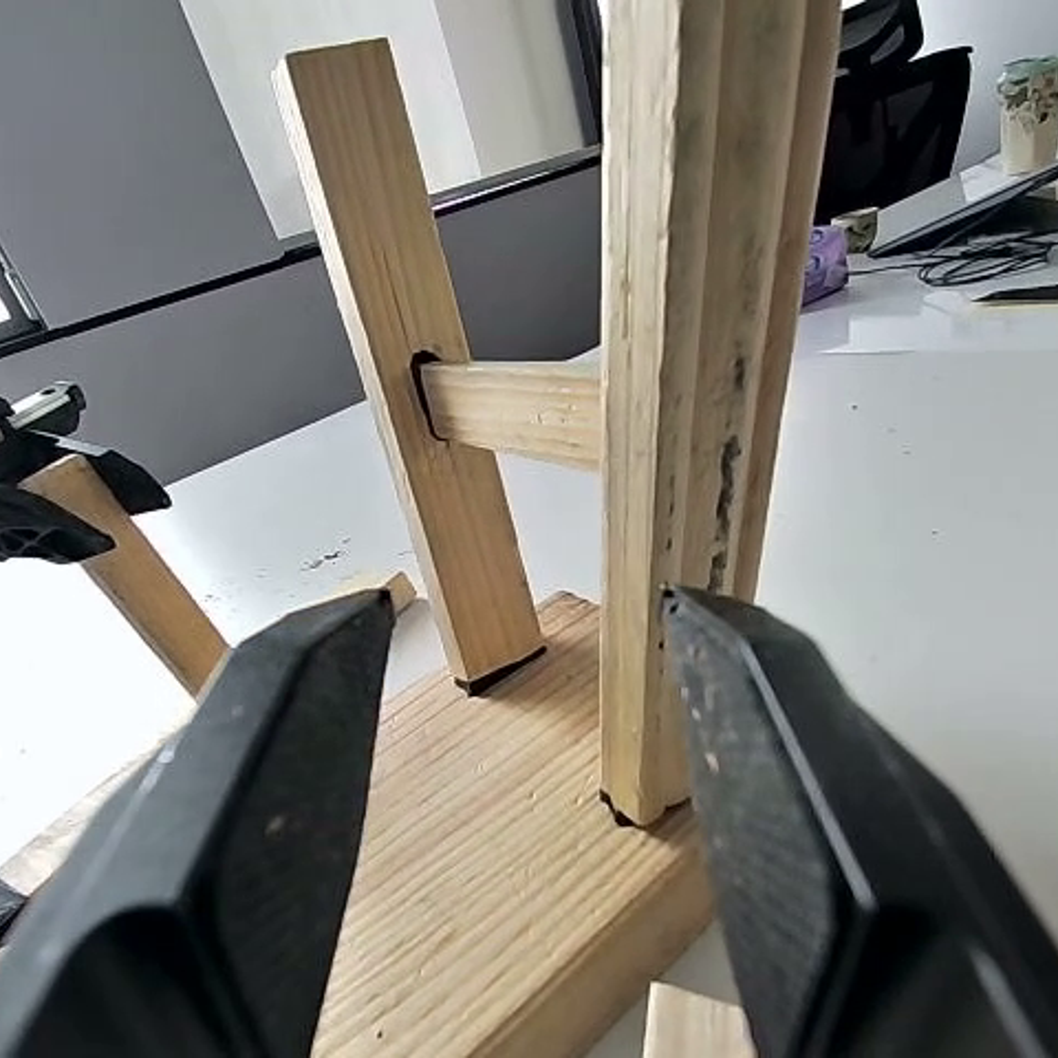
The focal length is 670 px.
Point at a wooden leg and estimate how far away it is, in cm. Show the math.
Position in the image: (338, 93)
Edge pixels: (327, 50), (493, 674)
Apparent size = √((493 − 327)² + (674 − 50)²) = 646 px
Physical size ≈ 20.5 cm
Depth = focal length × physical size ÷ apparent size = 670 × 20.5 ÷ 646 = 21.3 cm
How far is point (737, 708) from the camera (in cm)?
7.4
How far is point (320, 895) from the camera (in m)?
0.073
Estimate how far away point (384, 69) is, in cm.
20.3
